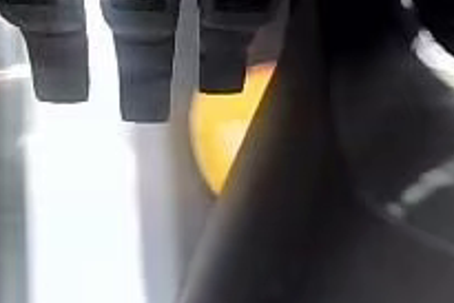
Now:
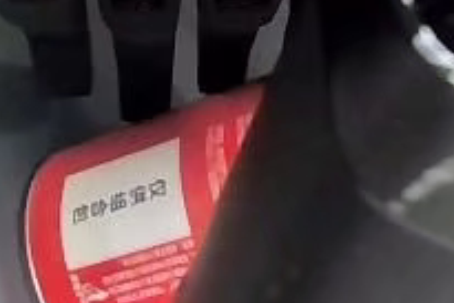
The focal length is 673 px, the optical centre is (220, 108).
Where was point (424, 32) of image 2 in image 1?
on the gripper
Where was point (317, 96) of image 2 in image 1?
on the gripper
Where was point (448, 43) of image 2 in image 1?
on the gripper
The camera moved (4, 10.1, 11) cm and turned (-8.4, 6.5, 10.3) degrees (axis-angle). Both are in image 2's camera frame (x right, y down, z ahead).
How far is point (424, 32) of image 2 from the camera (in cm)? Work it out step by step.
Same point in image 1: it moves with the camera, so can't triangulate
Estimated depth: about 5.9 cm
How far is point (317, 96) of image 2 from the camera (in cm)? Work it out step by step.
Same point in image 1: it moves with the camera, so can't triangulate
Estimated depth: about 6.8 cm
